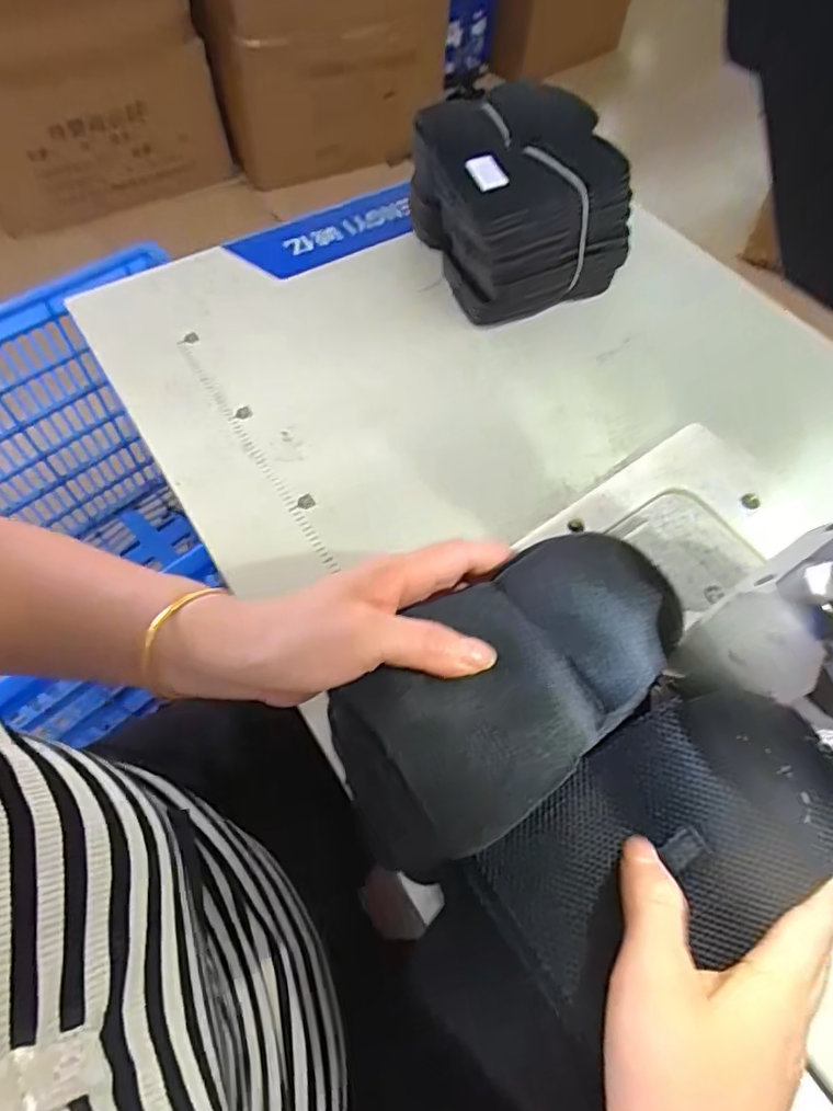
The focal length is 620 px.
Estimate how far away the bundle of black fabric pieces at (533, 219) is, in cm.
53.4
